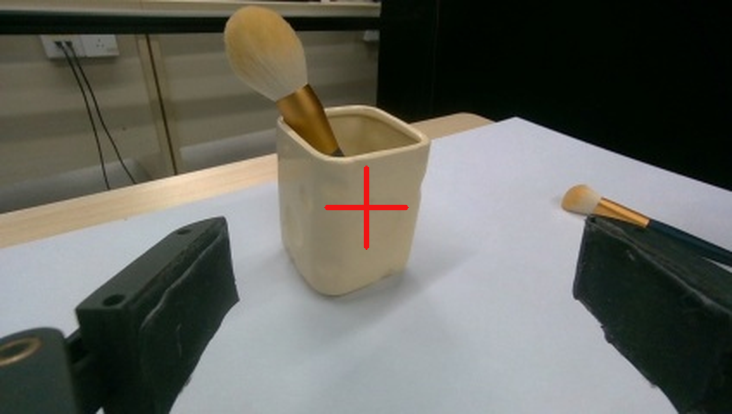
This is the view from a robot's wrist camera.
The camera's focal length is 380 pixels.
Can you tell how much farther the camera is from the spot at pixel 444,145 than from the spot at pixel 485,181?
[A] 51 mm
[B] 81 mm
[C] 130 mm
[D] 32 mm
B
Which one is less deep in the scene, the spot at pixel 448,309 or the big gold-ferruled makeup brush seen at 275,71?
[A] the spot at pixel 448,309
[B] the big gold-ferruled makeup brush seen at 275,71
B
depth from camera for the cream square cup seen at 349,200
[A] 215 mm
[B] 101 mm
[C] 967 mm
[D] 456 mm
A
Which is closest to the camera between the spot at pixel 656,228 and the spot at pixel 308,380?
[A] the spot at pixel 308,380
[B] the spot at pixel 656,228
A
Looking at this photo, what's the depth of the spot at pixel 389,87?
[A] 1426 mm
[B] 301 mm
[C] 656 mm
A
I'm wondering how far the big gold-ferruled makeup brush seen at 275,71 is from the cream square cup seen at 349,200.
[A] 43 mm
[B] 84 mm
B
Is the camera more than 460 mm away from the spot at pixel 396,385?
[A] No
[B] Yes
A
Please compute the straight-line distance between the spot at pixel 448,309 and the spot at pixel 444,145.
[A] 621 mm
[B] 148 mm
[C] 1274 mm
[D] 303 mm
D
